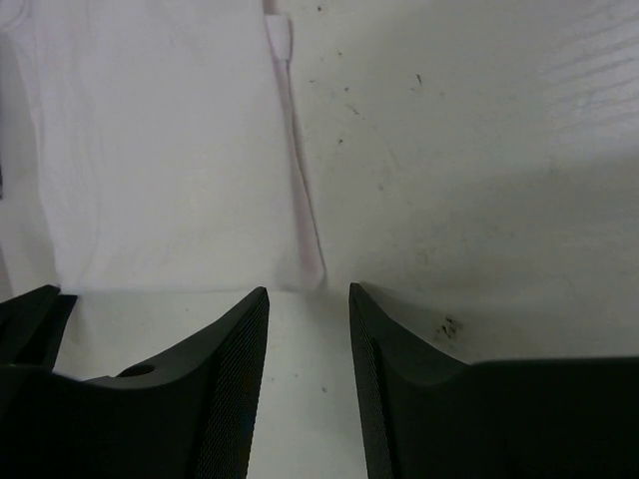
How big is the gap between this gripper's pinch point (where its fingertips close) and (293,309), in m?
0.031

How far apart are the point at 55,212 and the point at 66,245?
0.036m

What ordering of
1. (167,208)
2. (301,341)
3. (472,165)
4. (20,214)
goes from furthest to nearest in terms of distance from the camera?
(20,214)
(167,208)
(301,341)
(472,165)

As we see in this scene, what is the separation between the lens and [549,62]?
97 mm

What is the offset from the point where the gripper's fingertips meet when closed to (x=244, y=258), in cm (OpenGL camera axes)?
(-3.3, 1.1, -4.5)

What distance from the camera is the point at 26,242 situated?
488 mm

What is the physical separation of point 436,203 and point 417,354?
0.057 meters

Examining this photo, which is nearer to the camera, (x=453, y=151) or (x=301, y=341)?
(x=453, y=151)

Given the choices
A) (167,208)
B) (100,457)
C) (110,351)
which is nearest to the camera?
(100,457)

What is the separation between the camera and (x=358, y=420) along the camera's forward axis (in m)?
0.163

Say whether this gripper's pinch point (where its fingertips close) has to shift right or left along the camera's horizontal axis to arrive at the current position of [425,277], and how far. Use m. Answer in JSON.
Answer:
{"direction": "right", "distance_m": 0.040}

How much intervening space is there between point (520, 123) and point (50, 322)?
42.7 centimetres

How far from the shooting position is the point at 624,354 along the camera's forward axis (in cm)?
9.8

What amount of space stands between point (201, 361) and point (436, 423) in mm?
50

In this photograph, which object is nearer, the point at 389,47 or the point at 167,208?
the point at 389,47

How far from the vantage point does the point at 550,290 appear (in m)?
0.106

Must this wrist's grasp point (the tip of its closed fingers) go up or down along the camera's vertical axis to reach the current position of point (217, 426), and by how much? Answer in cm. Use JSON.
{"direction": "down", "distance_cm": 1.7}

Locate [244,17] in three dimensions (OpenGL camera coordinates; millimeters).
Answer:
(-32, 95, -163)

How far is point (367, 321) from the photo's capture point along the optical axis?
0.104 m

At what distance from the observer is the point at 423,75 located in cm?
11.8

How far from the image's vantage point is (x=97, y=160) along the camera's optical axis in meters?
0.291

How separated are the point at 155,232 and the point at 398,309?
0.578 feet

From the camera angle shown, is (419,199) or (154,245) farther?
(154,245)

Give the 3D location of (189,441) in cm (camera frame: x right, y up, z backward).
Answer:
(-2.1, -3.2, -6.3)

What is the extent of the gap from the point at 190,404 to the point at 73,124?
328mm

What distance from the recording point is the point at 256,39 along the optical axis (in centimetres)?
16.1

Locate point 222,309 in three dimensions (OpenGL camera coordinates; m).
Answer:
(-0.054, -0.037, -0.216)
